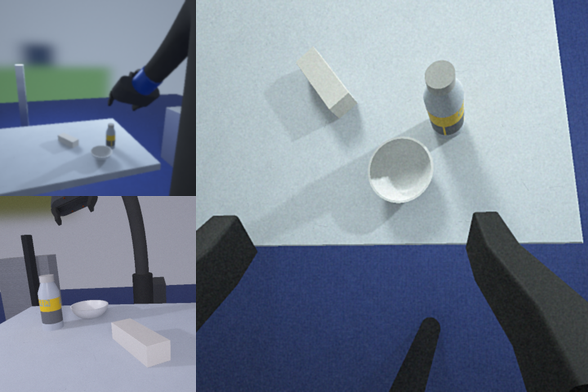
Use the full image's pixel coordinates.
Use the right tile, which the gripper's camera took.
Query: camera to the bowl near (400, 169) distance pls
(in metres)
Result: 0.347 metres
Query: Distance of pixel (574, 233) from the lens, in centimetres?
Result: 27.4 centimetres
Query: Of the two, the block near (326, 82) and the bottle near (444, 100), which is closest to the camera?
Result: the bottle
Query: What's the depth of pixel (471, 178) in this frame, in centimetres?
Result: 31.9 centimetres
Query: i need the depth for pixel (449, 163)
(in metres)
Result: 0.331 metres
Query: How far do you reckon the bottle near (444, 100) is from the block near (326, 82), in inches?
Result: 8.4 inches
